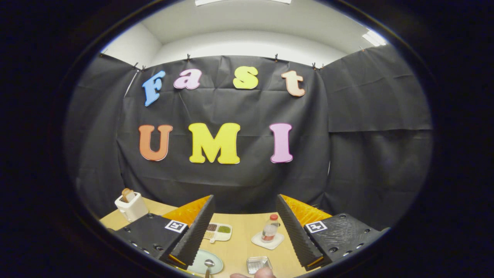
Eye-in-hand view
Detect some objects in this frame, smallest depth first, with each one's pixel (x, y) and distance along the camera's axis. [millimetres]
clear bottle: [269, 230], 349 mm
colorful foam letter: [145, 131], 660 mm
colorful foam letter: [189, 78], 746 mm
colorful foam letter: [225, 139], 767 mm
colorful foam letter: [246, 78], 817 mm
colorful foam letter: [280, 131], 821 mm
colorful foam letter: [292, 79], 861 mm

